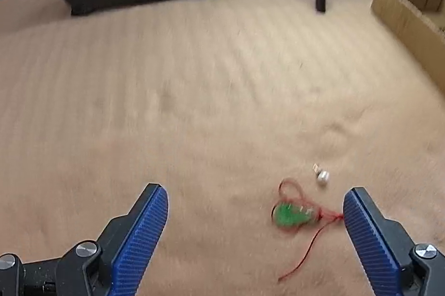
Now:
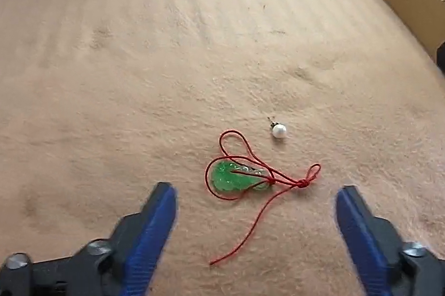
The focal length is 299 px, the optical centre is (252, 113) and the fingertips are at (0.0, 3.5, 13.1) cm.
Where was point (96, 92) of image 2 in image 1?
[172, 151]
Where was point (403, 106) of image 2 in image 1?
[420, 145]
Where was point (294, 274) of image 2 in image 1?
[338, 283]
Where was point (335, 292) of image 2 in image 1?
[368, 294]
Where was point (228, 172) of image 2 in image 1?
[287, 211]
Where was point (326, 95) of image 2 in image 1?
[357, 142]
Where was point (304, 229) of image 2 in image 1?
[344, 250]
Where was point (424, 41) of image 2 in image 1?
[438, 81]
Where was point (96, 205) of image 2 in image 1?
[187, 245]
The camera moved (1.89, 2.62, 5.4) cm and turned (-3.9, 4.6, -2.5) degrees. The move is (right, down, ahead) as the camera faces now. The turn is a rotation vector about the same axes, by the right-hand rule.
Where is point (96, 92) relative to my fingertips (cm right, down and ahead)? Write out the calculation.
Same point in image 1: (172, 151)
Lens distortion: too large to triangulate
Depth by eye ≈ 18.1 cm
Right of the camera ≈ -10.4 cm
Down from the camera ≈ -1.4 cm
Offset = (right, down, depth) - fingertips = (-10.4, -1.4, 18.1) - (0.0, 3.5, 13.1) = (-10.4, -4.9, 5.0) cm
Between the fingers? no
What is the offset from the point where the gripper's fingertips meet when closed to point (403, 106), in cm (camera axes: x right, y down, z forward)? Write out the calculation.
Same point in image 1: (420, 145)
Lens distortion: too large to triangulate
Depth by eye ≈ 21.8 cm
Right of the camera ≈ 12.1 cm
Down from the camera ≈ -0.5 cm
Offset = (right, down, depth) - fingertips = (12.1, -0.5, 21.8) - (0.0, 3.5, 13.1) = (12.1, -4.0, 8.7) cm
Between the fingers? no
